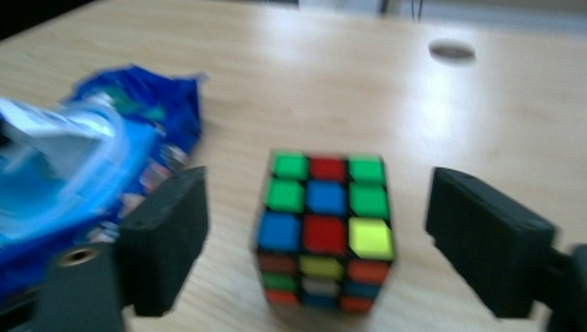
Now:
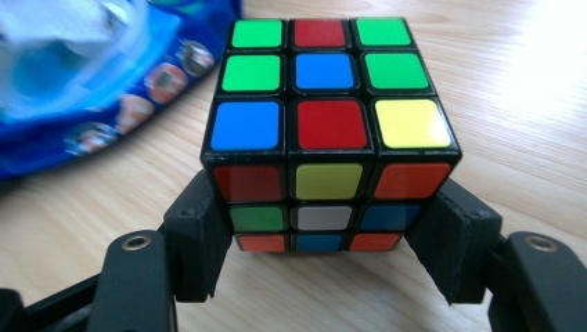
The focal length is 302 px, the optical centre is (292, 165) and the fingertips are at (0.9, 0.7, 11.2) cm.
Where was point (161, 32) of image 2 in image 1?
[139, 140]
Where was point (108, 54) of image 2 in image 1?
[96, 163]
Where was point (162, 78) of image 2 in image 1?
[154, 176]
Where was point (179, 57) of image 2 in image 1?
[162, 157]
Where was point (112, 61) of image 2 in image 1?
[101, 169]
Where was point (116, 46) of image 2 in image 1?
[103, 155]
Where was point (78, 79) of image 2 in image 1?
[69, 188]
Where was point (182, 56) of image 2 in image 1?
[163, 156]
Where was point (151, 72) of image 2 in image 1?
[144, 173]
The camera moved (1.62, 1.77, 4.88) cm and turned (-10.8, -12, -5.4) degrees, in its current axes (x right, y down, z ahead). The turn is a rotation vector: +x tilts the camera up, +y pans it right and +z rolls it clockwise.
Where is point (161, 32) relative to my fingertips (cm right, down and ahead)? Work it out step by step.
In image 1: (139, 140)
Lens distortion: small
With the camera's turn undone = (139, 140) rotated by (10.8, 12, 5.4) degrees = (213, 74)
Shift in x = 213 - 161 = 52 px
Pixels from centre = 213 - 292 = -79 px
Depth = (focal length * move right - pixels from centre * move ahead) / shift = (302 * 1.62 - (-79) * 4.88) / 52 = (489.24 - (-385.52)) / 52 = 874.76 / 52 = 16.8 cm
Right of the camera ~ -7.4 cm
Down from the camera ~ -7.5 cm
From the fingertips = (right, down, depth) - fingertips = (-7.4, -7.5, 16.8) - (0.9, 0.7, 11.2) = (-8.3, -8.2, 5.6) cm
Between the fingers? no
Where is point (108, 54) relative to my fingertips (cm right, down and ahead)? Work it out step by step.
In image 1: (96, 163)
Lens distortion: small
With the camera's turn undone = (96, 163) rotated by (10.8, 12, 5.4) degrees = (176, 94)
Shift in x = 176 - 108 = 68 px
Pixels from centre = 176 - 292 = -116 px
Depth = (focal length * move right - pixels from centre * move ahead) / shift = (302 * 1.62 - (-116) * 4.88) / 68 = (489.24 - (-566.08)) / 68 = 1055.32 / 68 = 15.5 cm
Right of the camera = (x - centre x) * depth / focal length = (108 - 292) * 15.5 / 302 = -9.4 cm
Down from the camera = (y - centre y) * depth / focal length = (54 - 165) * 15.5 / 302 = -5.7 cm
From the fingertips = (right, down, depth) - fingertips = (-9.4, -5.7, 15.5) - (0.9, 0.7, 11.2) = (-10.3, -6.4, 4.3) cm
Between the fingers? no
